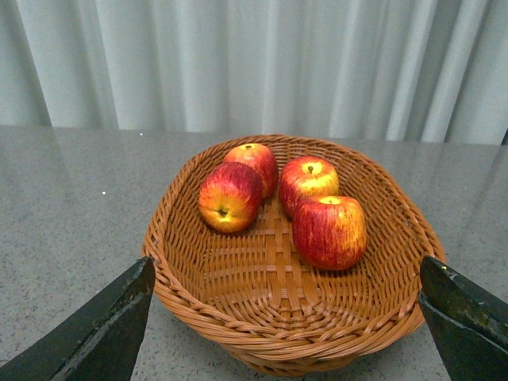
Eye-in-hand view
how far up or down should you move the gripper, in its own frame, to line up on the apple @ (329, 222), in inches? 3.2 down
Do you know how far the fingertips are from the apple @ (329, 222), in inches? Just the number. 6.7
